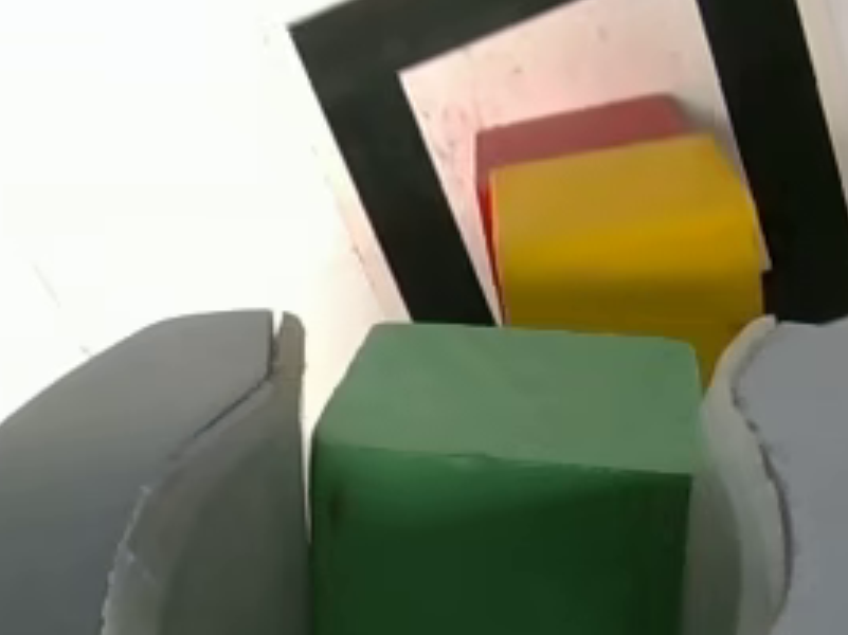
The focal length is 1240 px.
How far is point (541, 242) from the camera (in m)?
0.20
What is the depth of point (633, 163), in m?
0.21
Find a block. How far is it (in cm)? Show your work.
Pixel: (620, 239)
Edge pixels: (501, 271), (764, 254)
Size in the image = sqrt((764 - 501)^2 + (271 - 254)^2) = 264 px
Physical size: about 4.0 cm
Depth = focal length * physical size / size in the image = 1240 * 4.0 / 264 = 18.8 cm
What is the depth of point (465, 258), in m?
0.28
